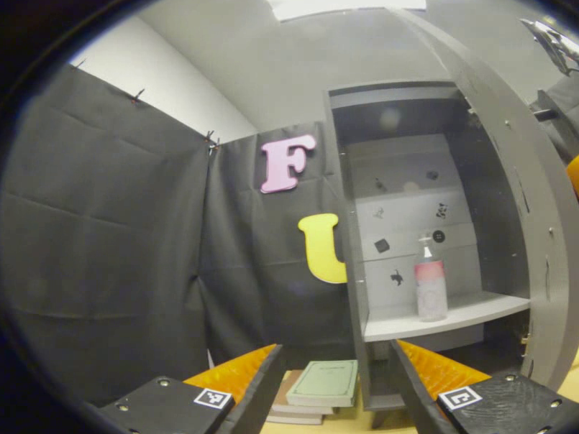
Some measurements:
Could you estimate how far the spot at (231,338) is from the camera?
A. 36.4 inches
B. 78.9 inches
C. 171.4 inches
A
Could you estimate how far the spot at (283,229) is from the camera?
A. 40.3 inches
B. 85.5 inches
A
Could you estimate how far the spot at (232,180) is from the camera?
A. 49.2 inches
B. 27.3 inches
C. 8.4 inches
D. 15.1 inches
A
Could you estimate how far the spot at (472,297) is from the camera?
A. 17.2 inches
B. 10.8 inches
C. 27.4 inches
A
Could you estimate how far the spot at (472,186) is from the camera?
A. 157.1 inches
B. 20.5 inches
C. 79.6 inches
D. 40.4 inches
B
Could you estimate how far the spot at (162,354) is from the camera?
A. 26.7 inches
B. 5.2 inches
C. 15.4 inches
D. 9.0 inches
A
